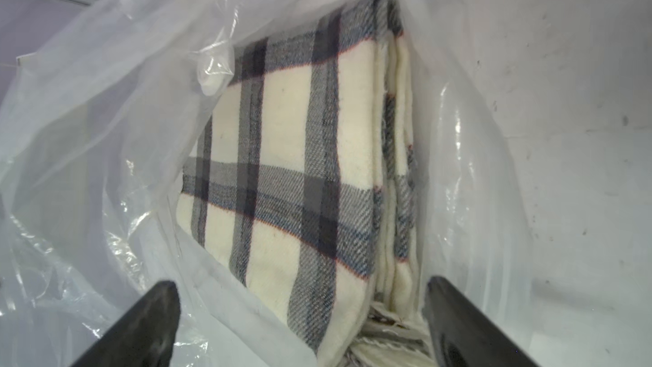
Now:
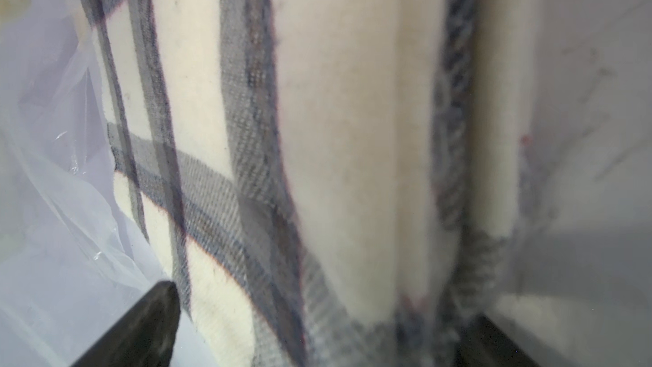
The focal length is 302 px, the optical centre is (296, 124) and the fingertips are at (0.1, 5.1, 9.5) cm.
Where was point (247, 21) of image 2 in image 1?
[325, 102]
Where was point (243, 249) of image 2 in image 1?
[302, 208]
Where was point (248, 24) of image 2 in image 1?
[326, 103]
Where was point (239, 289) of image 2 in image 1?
[293, 237]
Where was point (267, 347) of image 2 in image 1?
[308, 265]
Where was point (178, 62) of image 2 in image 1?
[276, 116]
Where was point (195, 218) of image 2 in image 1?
[266, 204]
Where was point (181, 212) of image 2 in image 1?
[253, 204]
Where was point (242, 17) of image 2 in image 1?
[323, 100]
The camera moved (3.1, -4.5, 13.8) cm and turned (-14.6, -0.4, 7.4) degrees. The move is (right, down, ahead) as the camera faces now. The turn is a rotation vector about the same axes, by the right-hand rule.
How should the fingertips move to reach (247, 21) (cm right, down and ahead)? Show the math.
Match in image 1: (325, 102)
Lens distortion: small
Without the rotation = (325, 102) rotated by (14.6, 0.4, -7.4) degrees = (320, 18)
Parallax in x = 320 - 247 = 73 px
Pixels from centre = 320 - 296 = 24 px
Depth = (focal length · move right - pixels from centre · move ahead) / parallax = (302 · 3.1 - 24 · 13.8) / 73 = (936.2 - 331.2) / 73 = 605 / 73 = 8.3 cm
Right of the camera ≈ -1.3 cm
Down from the camera ≈ -2.6 cm
Offset = (right, down, depth) - fingertips = (-1.3, -2.6, 8.3) - (0.1, 5.1, 9.5) = (-1.4, -7.7, -1.2) cm
Is that point where the fingertips would close? no
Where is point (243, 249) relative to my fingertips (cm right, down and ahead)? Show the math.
Match in image 1: (302, 208)
Lens distortion: small
Without the rotation = (302, 208) rotated by (14.6, 0.4, -7.4) degrees = (309, 128)
Parallax in y = 128 - 249 = -121 px
Pixels from centre = 128 - 124 = 4 px
Depth = (focal length · move down - pixels from centre · move ahead) / parallax = (302 · (-4.5) - 4 · 13.8) / (-121) = (-1359 - 55.2) / (-121) = -1414.2 / (-121) = 11.7 cm
Right of the camera ≈ -2.1 cm
Down from the camera ≈ 4.5 cm
Offset = (right, down, depth) - fingertips = (-2.1, 4.5, 11.7) - (0.1, 5.1, 9.5) = (-2.2, -0.6, 2.2) cm
Is that point where the fingertips would close? no
